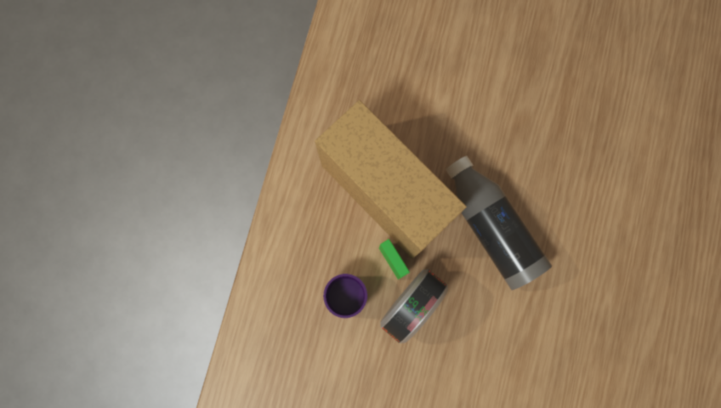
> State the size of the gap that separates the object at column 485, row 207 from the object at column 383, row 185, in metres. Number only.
0.013
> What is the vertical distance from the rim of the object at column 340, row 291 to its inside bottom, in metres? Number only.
0.045
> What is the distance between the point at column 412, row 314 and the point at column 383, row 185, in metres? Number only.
0.140
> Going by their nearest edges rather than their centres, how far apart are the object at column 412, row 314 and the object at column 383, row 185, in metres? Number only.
0.018
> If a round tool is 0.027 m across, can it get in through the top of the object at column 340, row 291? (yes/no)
yes
